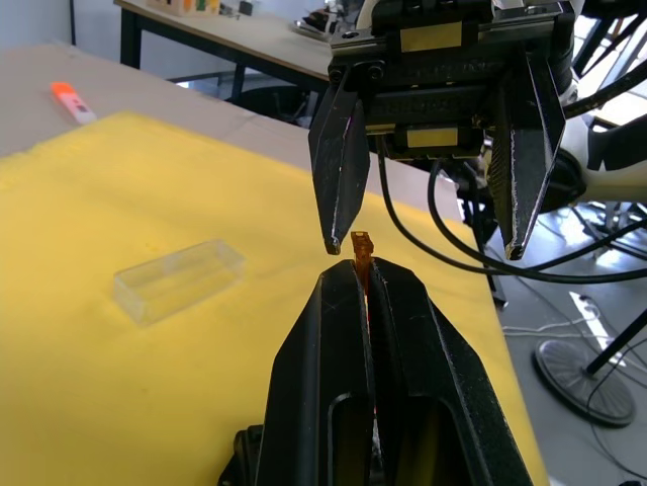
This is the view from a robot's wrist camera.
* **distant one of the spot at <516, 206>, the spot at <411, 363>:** The spot at <516, 206>.
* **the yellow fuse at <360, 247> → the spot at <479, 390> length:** 4.7 cm.
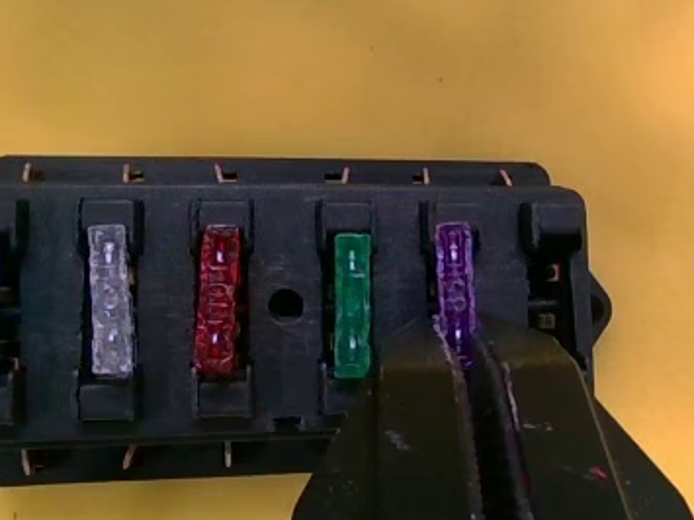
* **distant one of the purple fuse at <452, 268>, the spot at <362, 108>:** The spot at <362, 108>.
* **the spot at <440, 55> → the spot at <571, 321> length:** 5.4 cm.
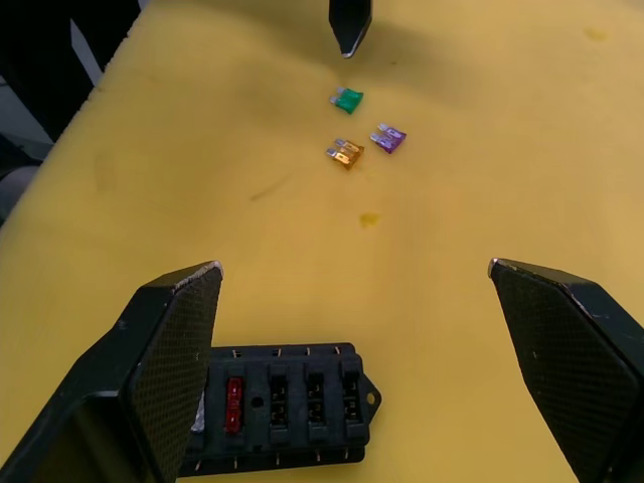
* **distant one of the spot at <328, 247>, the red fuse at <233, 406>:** The spot at <328, 247>.
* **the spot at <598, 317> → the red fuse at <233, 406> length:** 12.3 cm.
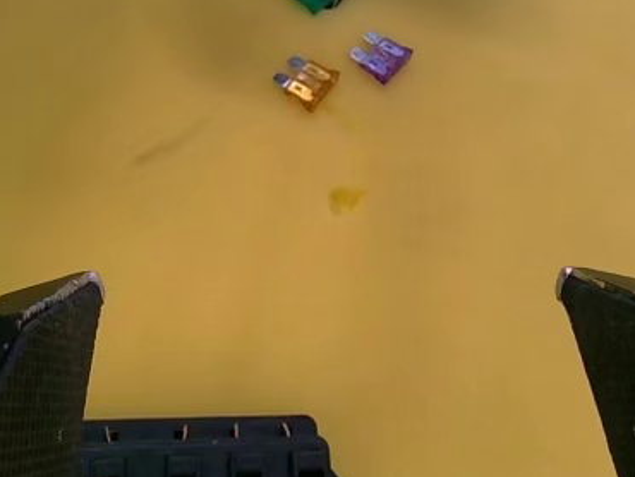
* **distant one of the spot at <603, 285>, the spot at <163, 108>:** The spot at <163, 108>.
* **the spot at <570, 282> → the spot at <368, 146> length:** 13.4 cm.
